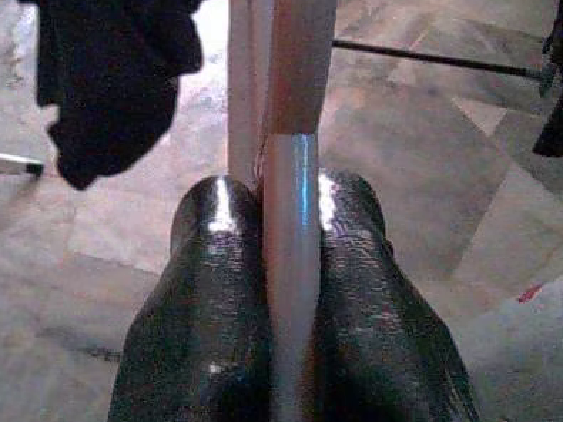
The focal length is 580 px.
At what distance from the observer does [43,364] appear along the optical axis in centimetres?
83.7

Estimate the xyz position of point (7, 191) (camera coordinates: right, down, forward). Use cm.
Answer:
(-50.0, -3.5, 102.0)

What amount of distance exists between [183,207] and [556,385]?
1.028 feet

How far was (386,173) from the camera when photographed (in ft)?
3.771

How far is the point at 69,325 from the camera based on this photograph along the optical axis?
2.875 feet

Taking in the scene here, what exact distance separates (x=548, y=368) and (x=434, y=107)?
1002 mm

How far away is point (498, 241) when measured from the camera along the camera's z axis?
1043 mm

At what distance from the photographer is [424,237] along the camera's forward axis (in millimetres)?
1046

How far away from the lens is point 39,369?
83.3 cm

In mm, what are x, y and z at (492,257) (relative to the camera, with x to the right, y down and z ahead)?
(352, 76, 1019)

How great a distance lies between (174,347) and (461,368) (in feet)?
0.098

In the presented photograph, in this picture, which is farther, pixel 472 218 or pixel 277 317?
pixel 472 218

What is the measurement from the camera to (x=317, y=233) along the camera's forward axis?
71mm

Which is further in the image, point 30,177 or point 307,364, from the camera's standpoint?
point 30,177

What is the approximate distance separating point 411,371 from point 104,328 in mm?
884

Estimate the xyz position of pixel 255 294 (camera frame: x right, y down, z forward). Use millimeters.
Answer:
(-3, 9, 66)

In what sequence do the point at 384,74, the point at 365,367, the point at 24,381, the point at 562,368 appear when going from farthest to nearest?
1. the point at 384,74
2. the point at 24,381
3. the point at 562,368
4. the point at 365,367

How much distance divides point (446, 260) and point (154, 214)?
19.87 inches

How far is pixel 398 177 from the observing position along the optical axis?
1.143 m

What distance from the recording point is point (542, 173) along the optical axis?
1163 mm

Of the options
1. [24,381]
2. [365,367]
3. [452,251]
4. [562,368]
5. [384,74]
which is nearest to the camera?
[365,367]

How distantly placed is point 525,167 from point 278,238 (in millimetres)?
1198

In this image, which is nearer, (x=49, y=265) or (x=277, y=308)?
(x=277, y=308)
